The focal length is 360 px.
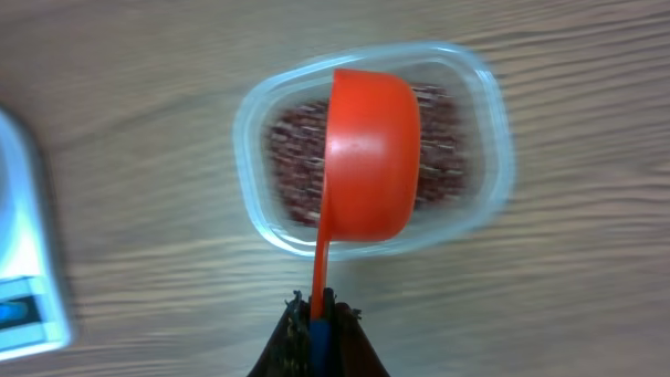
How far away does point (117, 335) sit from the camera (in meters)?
0.289

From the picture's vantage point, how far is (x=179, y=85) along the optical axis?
0.950ft

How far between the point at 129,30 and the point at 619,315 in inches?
17.81

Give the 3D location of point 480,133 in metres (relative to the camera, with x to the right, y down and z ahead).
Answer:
(0.089, -0.034, 0.220)

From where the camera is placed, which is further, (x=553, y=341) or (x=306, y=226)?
(x=553, y=341)

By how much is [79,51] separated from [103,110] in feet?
0.177

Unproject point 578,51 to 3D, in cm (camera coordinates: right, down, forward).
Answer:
(19.1, -10.7, 28.2)

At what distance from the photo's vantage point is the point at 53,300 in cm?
27.3

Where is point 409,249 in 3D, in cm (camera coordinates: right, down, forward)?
(5.9, 4.8, 28.3)

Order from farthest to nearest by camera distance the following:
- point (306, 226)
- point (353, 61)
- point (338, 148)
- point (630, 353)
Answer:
1. point (630, 353)
2. point (306, 226)
3. point (353, 61)
4. point (338, 148)

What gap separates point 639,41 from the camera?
0.281 metres

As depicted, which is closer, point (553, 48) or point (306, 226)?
point (306, 226)

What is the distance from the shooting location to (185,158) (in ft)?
0.948

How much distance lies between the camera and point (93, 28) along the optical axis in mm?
292

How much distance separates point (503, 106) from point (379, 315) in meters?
0.191

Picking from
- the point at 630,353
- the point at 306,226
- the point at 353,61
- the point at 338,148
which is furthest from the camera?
the point at 630,353

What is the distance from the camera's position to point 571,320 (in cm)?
28.0

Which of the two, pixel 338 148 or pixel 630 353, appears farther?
pixel 630 353

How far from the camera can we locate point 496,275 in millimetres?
281

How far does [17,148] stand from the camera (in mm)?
271

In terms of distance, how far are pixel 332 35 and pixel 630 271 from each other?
297 mm

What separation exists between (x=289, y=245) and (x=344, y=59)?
0.383ft

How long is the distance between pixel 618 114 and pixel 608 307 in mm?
150
